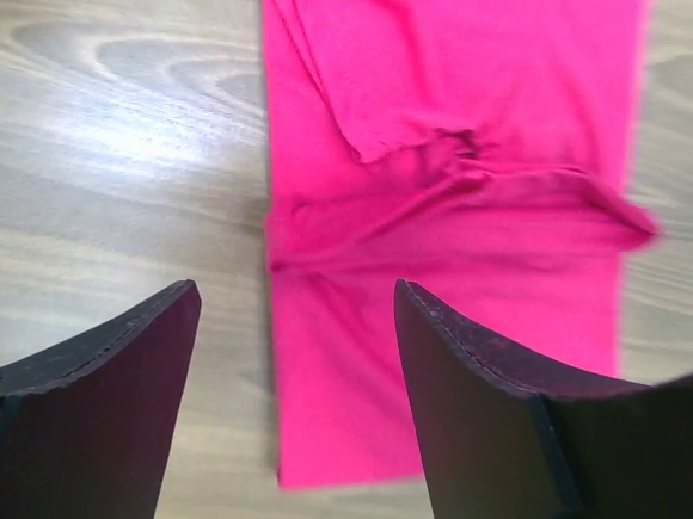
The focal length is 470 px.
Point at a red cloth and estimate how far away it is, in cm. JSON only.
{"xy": [452, 84], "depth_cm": 23.6}
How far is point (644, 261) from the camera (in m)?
0.29
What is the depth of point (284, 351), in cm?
23.9
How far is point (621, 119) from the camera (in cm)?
26.3
